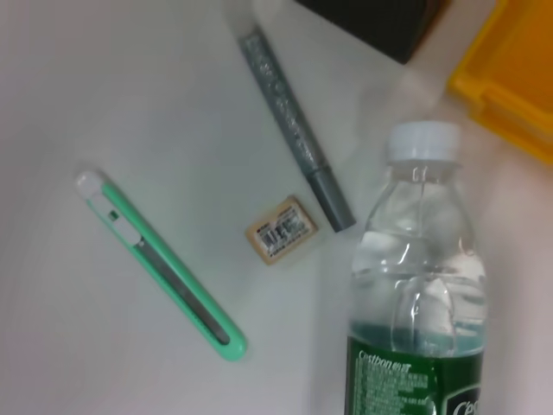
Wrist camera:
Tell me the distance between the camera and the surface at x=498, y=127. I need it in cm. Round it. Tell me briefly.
It's roughly 23 cm from the lens.
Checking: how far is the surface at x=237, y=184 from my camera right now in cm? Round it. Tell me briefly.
About 28 cm.
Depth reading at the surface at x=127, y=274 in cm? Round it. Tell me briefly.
Approximately 29 cm.
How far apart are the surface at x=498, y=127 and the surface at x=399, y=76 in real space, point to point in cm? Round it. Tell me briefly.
About 6 cm apart.
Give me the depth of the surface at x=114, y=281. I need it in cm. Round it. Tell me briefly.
The depth is 29 cm.
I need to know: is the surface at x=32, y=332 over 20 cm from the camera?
yes
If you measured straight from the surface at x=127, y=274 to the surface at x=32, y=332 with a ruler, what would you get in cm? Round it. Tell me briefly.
roughly 6 cm
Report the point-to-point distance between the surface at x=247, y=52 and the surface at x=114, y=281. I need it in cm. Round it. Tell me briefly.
Just about 14 cm.
